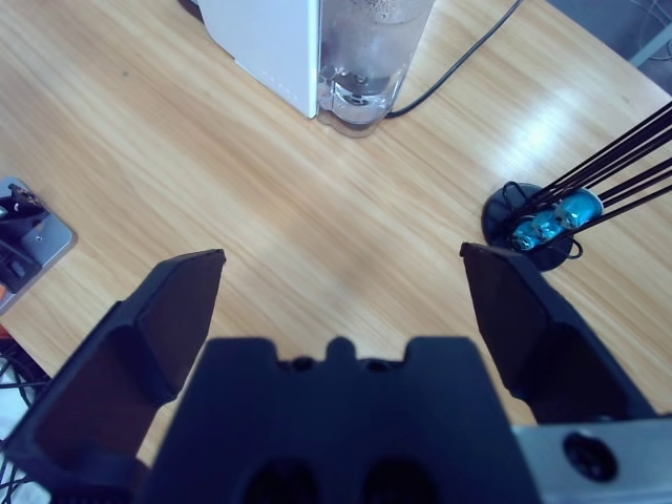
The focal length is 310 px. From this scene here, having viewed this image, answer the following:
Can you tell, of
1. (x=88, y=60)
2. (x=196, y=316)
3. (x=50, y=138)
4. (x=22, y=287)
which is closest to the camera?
(x=196, y=316)

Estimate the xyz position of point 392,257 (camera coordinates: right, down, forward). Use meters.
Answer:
(0.054, -0.010, 0.349)

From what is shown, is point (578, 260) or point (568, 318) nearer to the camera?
point (568, 318)

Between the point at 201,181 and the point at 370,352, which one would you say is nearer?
the point at 370,352

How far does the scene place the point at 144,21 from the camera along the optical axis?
38.7 centimetres

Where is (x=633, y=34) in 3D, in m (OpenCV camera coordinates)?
(1.550, -1.243, 1.571)

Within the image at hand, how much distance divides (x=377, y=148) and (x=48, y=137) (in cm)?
37.4

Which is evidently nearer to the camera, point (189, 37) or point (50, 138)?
point (50, 138)

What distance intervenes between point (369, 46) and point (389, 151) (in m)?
0.133

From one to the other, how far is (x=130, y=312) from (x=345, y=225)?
11.48 inches

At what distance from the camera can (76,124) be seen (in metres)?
0.346

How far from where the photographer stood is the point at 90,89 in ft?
1.176

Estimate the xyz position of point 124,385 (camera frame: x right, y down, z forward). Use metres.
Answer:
(-0.050, 0.027, 0.071)

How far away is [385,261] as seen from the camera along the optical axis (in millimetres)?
348

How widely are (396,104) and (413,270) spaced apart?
0.216m

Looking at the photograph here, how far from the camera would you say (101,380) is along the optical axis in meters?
0.064

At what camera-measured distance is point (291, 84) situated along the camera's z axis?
34.5cm

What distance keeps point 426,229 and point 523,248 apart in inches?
4.05

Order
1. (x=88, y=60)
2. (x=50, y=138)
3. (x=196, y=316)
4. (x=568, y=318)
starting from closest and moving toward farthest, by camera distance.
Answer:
(x=568, y=318), (x=196, y=316), (x=50, y=138), (x=88, y=60)

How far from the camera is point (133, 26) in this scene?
384 mm

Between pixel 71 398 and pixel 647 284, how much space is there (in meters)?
0.529

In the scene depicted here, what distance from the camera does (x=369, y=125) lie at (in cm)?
36.4

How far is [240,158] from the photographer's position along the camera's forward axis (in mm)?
358
